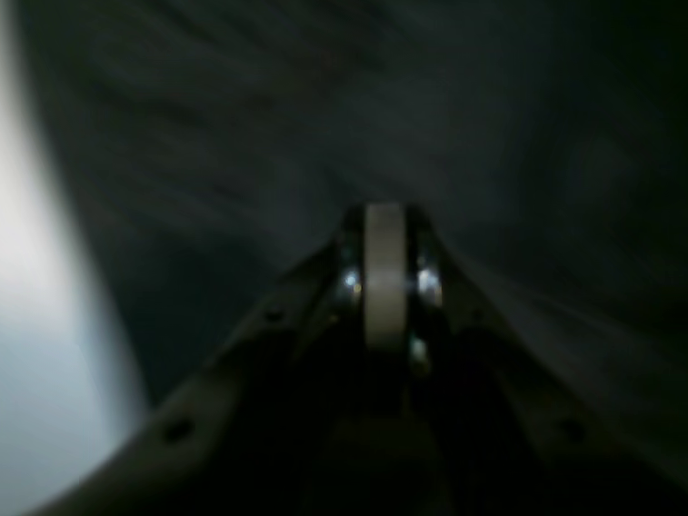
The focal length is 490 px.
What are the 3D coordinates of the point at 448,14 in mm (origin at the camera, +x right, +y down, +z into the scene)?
(40, -92, 185)

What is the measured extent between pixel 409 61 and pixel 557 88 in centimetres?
5.9

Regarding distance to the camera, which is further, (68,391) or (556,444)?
(68,391)

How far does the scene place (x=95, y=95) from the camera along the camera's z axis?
18.0cm

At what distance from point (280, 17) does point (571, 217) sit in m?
0.134

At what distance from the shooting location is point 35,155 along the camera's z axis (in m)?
0.175

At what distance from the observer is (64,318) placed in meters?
0.176

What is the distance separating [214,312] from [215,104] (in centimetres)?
7.7

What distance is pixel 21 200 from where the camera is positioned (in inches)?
6.88

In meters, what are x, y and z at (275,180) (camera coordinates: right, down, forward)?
(-0.025, -0.029, 0.190)

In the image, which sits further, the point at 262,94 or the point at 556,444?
the point at 262,94

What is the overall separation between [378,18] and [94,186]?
118 mm

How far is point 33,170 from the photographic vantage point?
175 mm

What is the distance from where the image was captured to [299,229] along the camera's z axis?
190mm

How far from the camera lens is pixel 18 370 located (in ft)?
0.584

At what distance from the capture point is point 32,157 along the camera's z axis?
17.5 centimetres

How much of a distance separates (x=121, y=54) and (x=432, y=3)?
11.4 centimetres

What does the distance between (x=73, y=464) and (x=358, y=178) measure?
14.4 centimetres

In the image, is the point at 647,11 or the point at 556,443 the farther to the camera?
the point at 647,11

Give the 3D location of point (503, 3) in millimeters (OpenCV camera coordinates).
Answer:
(60, -96, 184)

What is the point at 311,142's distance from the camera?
192mm
